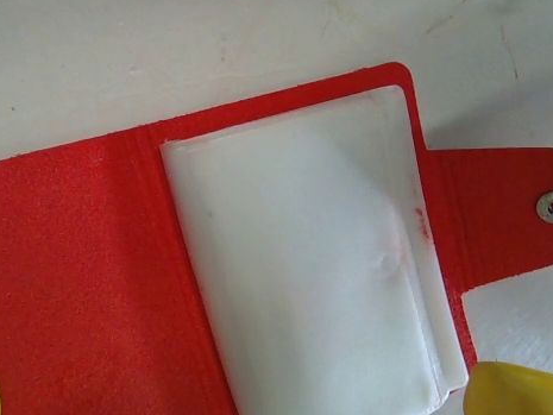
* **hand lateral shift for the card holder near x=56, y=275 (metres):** 0.039 to the left
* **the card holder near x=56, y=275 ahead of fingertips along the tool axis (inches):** 0.8
